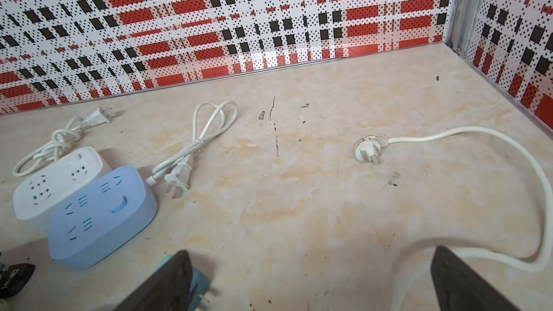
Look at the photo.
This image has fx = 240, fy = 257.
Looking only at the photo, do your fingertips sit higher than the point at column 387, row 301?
yes

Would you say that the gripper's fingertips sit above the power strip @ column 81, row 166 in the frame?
no

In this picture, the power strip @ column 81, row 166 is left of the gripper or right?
left

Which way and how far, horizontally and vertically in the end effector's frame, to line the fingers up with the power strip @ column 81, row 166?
left 12.4 inches, down 4.4 inches

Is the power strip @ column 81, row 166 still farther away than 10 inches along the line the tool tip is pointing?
no

